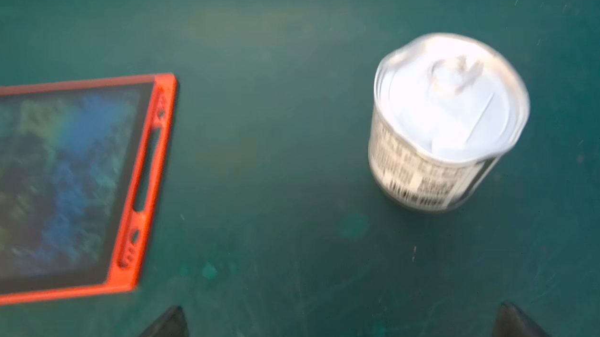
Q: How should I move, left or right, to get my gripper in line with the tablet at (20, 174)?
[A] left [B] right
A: A
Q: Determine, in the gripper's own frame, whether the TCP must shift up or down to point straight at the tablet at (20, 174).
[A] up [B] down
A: B
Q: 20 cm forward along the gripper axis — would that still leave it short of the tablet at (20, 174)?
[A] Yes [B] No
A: B
